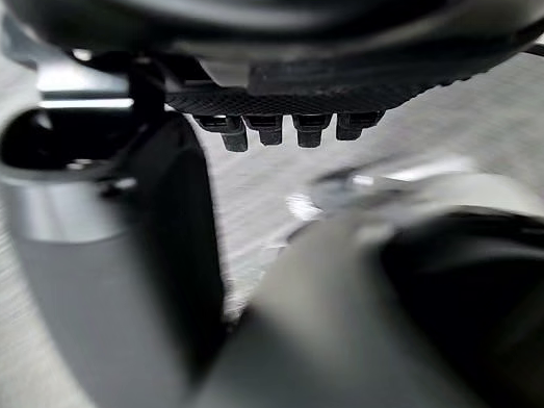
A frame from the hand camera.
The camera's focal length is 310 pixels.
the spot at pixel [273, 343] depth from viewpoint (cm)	8.4
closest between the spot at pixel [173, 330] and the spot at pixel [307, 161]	spot at pixel [173, 330]
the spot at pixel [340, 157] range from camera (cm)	62.2
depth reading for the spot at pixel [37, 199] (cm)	5.0
